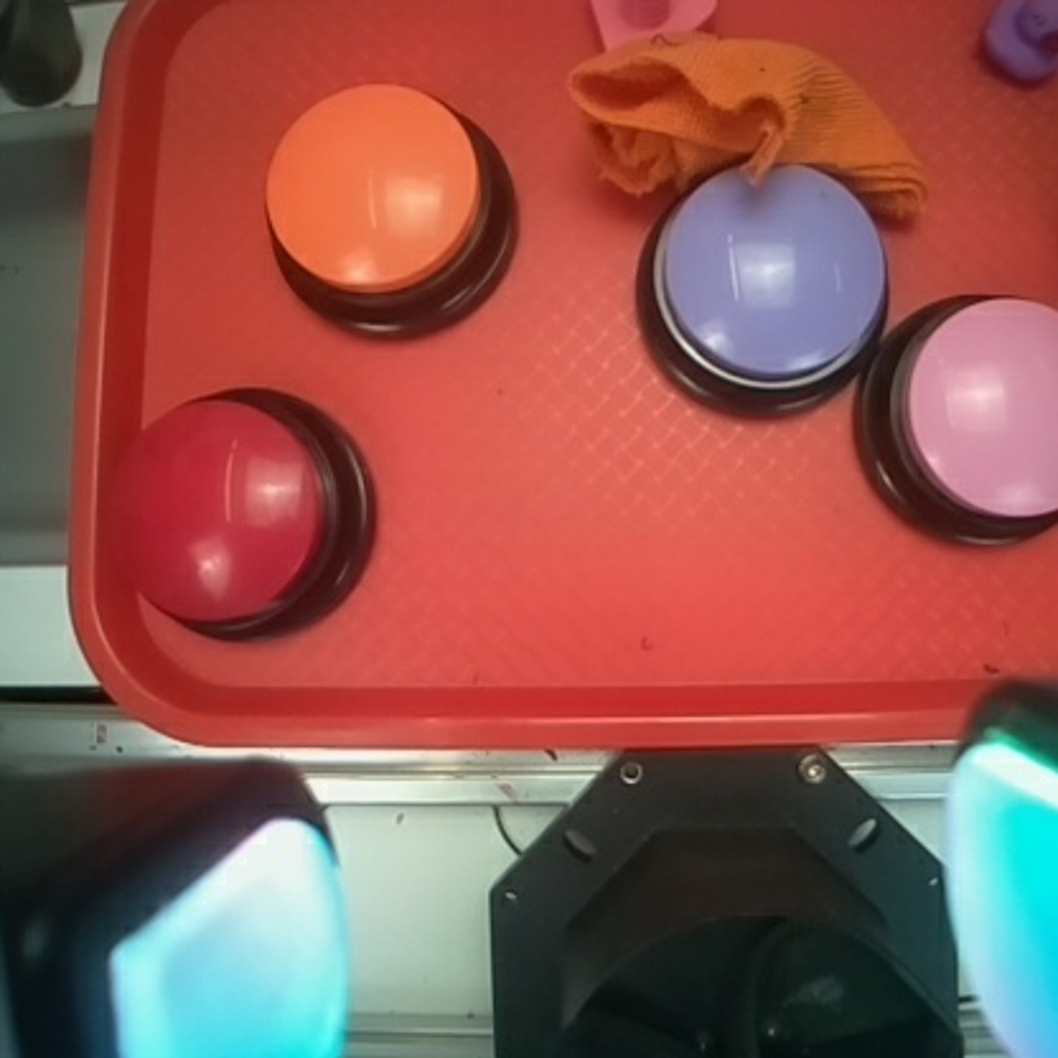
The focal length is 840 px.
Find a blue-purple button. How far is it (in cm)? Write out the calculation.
Location: (771, 270)
Edges: (655, 291), (886, 280)
Size in pixels = sqrt((886 - 655)^2 + (291 - 280)^2) = 231 px
True size: about 7.6 cm
Depth = focal length * true size / size in pixels = 840 * 7.6 / 231 = 27.6 cm
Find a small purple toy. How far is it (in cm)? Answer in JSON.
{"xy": [1031, 36], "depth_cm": 29.4}
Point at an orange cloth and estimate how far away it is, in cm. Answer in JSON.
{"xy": [736, 103], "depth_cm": 23.8}
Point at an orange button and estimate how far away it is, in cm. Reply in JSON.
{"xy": [382, 192], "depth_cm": 27.1}
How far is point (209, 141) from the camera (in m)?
0.307
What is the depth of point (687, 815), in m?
0.272
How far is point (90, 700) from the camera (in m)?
0.295
